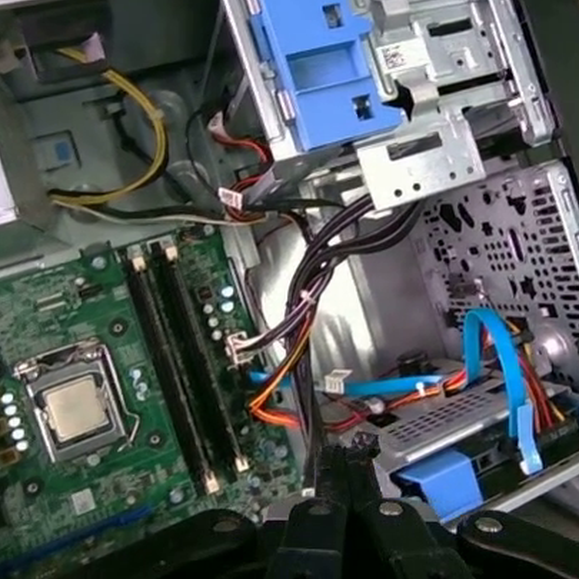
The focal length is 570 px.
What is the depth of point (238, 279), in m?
0.391
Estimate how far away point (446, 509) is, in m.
0.258
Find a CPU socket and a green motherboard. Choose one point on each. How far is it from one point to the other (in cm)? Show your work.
CPU socket: at (75, 393), depth ≈ 34.6 cm
Green motherboard: at (52, 415), depth ≈ 34.2 cm
Offset across the image ≈ 1.7 cm
Depth offset = 34.6 - 34.2 = 0.4 cm
Total distance = sqrt(offset across the image^2 + depth offset^2) = sqrt(1.7^2 + 0.4^2) = 1.7 cm
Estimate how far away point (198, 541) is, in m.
0.092
